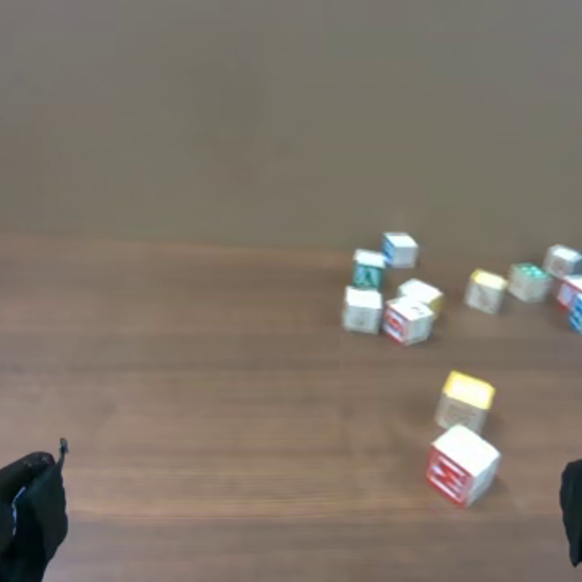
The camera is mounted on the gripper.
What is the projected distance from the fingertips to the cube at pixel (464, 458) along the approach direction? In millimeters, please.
170 millimeters or so.
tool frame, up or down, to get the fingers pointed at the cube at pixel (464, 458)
The gripper should go down.
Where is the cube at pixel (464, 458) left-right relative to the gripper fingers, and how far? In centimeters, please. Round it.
Close to 9 centimeters right.
